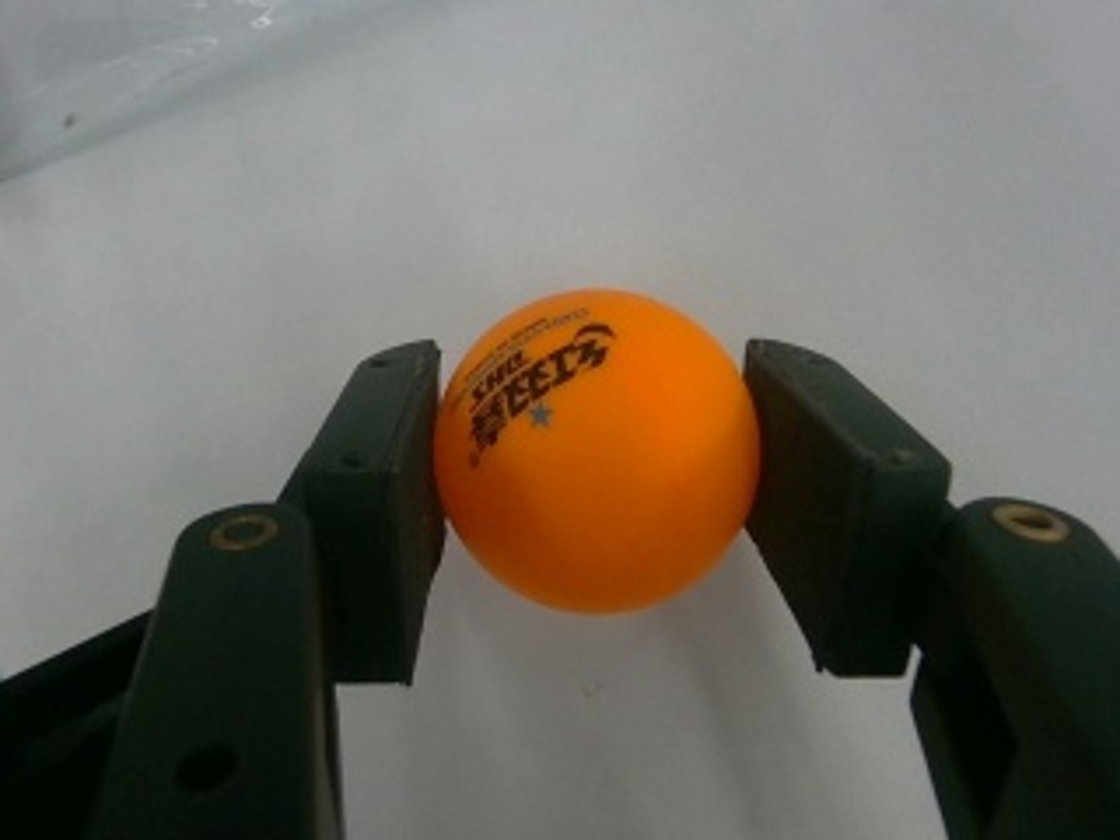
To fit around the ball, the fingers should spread four centimetres.
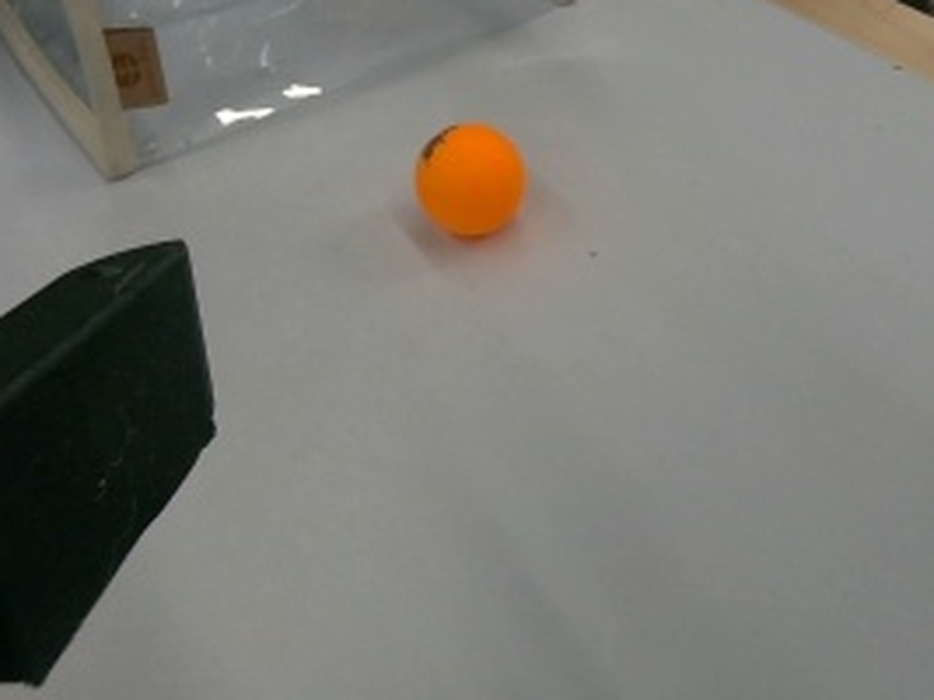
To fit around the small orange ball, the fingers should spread four centimetres.
